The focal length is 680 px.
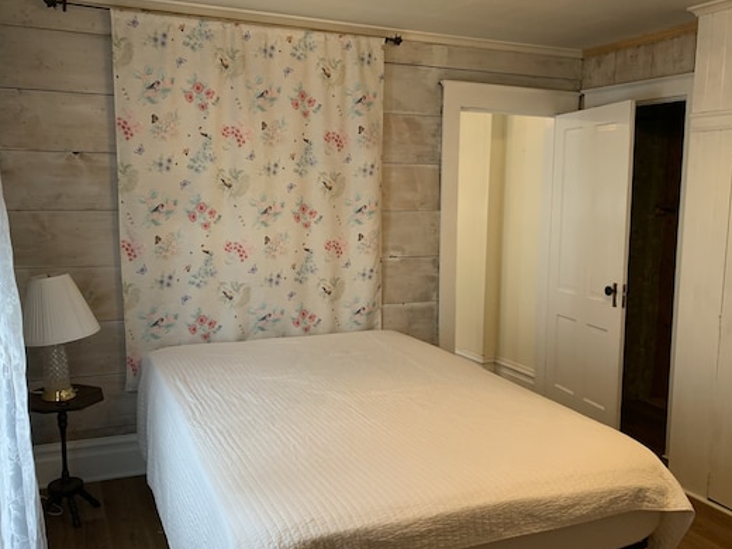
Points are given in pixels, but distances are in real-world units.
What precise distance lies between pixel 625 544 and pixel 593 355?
199 centimetres

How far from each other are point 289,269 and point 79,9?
156 centimetres

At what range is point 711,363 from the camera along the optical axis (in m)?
3.21

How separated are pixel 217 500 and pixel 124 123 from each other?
208 centimetres

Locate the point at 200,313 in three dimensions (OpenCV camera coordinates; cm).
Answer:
(-84, 20, 344)

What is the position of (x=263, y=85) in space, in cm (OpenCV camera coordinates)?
(-52, -95, 348)

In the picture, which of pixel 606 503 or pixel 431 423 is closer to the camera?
pixel 606 503

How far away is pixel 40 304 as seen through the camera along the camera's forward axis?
2.82 metres

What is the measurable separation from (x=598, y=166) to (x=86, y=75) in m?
2.72

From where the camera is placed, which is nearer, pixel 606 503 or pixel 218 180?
pixel 606 503

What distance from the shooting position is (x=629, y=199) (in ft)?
12.2

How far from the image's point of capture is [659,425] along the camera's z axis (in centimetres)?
442

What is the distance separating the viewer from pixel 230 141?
3.43m

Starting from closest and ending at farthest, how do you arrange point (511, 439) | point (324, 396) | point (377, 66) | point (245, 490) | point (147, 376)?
1. point (245, 490)
2. point (511, 439)
3. point (324, 396)
4. point (147, 376)
5. point (377, 66)

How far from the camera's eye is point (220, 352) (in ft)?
10.6

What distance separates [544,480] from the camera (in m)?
1.91

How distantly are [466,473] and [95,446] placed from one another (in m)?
2.17

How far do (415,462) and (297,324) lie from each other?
5.86 feet

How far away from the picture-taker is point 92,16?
10.4 feet

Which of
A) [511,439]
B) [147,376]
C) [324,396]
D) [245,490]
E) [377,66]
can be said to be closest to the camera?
[245,490]

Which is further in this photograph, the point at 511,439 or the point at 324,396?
the point at 324,396

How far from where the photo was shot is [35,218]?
313 cm

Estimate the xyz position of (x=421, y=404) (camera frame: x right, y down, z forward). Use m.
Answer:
(0.21, 0.49, 2.54)
